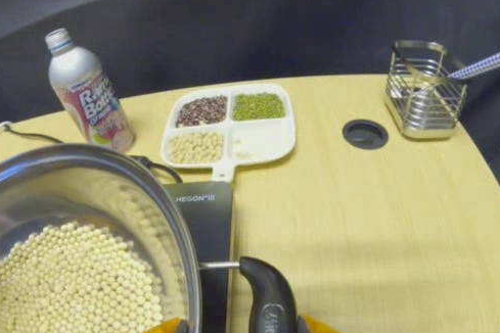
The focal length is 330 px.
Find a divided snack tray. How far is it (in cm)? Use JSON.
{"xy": [257, 140], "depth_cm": 34.7}
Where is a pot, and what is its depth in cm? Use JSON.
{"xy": [65, 184], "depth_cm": 22.0}
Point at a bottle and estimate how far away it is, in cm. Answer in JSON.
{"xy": [80, 82], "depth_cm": 29.1}
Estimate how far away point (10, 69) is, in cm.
47.0
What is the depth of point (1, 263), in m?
0.225
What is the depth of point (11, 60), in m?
0.456
